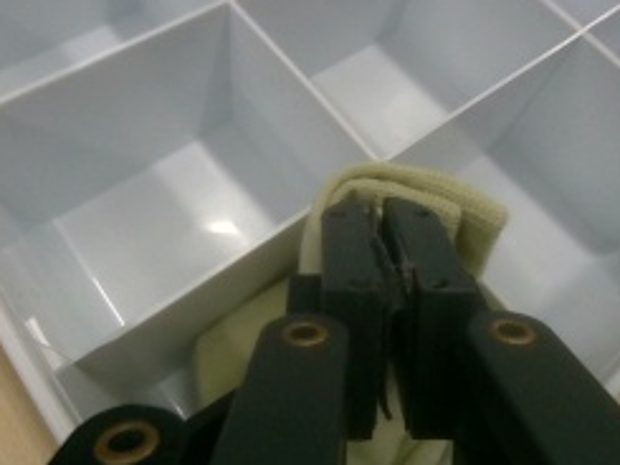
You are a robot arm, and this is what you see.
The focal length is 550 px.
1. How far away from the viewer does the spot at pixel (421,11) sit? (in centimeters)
The camera is 19.7 centimeters from the spot at pixel (421,11).
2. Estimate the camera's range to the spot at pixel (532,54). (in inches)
Around 6.8 inches.
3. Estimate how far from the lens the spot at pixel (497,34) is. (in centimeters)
Depth: 17.8 centimeters.
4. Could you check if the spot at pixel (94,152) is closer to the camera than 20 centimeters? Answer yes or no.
Yes.
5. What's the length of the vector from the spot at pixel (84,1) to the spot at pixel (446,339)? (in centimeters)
Roughly 17.4 centimeters.
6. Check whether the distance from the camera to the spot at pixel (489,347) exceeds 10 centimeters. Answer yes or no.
No.
